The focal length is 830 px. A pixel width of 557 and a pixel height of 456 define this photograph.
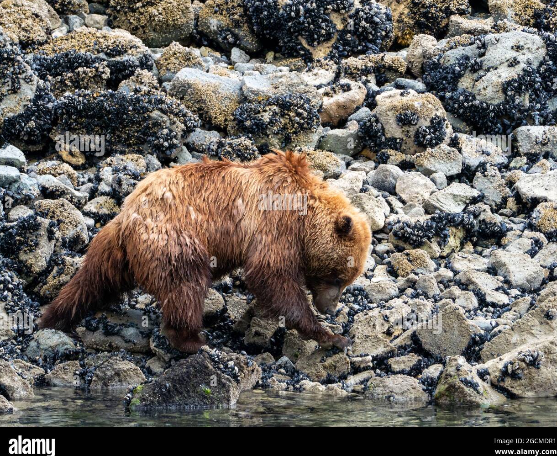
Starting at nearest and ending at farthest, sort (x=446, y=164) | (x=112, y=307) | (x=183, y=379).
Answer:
(x=183, y=379), (x=112, y=307), (x=446, y=164)

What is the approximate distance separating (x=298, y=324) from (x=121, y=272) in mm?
2049

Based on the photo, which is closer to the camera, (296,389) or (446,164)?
(296,389)

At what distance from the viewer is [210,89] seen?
44.4 ft

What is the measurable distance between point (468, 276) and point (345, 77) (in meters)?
5.63

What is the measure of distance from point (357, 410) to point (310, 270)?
6.54ft

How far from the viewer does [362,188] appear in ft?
39.4

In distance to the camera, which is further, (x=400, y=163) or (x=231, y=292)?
(x=400, y=163)

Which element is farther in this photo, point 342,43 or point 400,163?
point 342,43

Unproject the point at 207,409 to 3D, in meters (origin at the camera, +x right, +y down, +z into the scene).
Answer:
(-0.68, 1.73, 7.92)

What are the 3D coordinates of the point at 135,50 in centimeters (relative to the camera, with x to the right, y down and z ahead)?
(-246, -305, 1427)

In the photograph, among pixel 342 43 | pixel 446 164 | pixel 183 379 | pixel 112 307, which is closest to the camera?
pixel 183 379

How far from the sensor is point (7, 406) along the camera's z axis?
761cm

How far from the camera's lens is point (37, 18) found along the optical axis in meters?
14.8

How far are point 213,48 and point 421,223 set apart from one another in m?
6.82

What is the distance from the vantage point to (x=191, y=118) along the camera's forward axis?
12898 mm

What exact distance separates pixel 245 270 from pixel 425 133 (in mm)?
5018

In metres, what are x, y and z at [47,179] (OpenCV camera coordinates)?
(-3.13, -0.65, 11.28)

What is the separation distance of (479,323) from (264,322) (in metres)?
2.44

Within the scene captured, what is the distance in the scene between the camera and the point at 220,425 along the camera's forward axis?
7378 mm

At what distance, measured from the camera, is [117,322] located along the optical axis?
31.8 feet

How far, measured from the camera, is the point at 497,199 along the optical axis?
40.0ft

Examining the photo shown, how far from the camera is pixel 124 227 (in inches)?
352
